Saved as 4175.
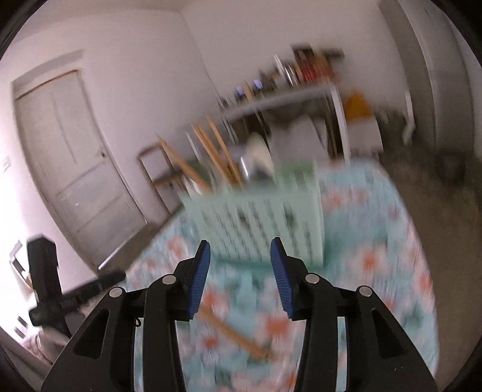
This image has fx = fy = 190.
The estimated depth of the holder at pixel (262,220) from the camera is 21.3 centimeters.
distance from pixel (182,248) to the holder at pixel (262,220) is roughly 21.4 centimeters
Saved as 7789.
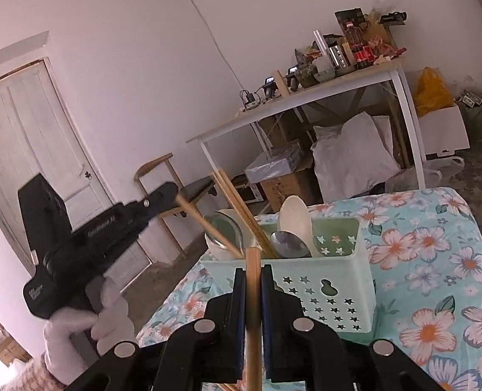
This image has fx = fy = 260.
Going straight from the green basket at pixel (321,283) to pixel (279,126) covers 184.3 centimeters.
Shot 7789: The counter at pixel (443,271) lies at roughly 24.4 centimeters from the camera.
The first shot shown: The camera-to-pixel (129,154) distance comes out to 152.0 centimeters.
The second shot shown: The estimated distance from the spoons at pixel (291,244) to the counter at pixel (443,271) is 21.9 centimeters.
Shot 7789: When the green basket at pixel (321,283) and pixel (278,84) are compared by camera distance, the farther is pixel (278,84).
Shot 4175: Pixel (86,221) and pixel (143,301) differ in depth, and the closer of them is pixel (143,301).
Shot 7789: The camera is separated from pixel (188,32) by 222.5 centimeters.
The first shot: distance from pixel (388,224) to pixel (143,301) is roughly 32.3 centimeters
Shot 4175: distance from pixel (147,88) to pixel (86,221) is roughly 152.5 centimeters
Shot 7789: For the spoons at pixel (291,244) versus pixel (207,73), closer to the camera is the spoons at pixel (291,244).
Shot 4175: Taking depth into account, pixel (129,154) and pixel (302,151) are 157.4 centimeters apart.
